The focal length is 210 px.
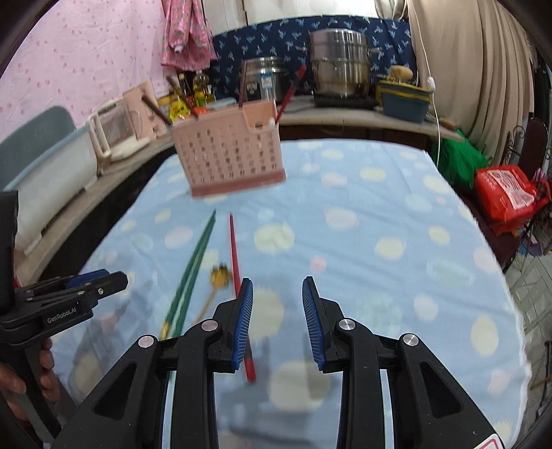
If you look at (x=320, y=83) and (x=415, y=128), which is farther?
(x=320, y=83)

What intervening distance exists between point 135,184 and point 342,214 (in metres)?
0.71

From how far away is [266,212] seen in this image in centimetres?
31.8

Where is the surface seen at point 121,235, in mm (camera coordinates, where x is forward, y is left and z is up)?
(338, 306, -5)

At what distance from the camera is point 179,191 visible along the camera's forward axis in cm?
42.5

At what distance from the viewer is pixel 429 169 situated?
0.38m

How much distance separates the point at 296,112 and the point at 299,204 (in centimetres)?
58.8

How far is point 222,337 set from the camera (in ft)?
0.24

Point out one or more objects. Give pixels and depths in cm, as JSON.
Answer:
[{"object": "red chopstick", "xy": [236, 263], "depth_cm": 25.1}]

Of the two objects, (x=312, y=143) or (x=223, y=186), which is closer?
(x=223, y=186)

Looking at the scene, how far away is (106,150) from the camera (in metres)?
0.52

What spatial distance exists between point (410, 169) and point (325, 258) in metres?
0.31

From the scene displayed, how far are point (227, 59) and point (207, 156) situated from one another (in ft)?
3.70

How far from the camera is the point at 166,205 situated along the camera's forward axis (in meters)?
0.39

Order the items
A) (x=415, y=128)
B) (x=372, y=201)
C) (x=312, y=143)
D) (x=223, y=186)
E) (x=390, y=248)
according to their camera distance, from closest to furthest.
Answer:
(x=390, y=248) → (x=372, y=201) → (x=223, y=186) → (x=312, y=143) → (x=415, y=128)

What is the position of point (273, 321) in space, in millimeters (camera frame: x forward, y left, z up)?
(190, 4, -84)

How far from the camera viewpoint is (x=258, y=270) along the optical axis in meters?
0.24

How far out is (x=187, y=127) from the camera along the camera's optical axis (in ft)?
0.98
